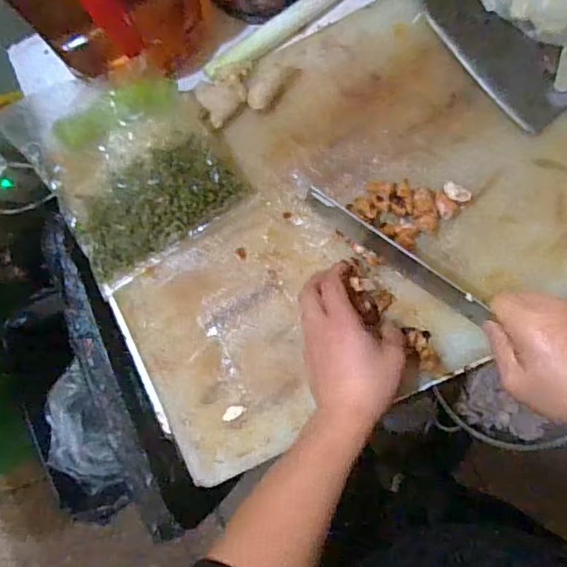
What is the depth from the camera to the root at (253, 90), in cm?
52.6
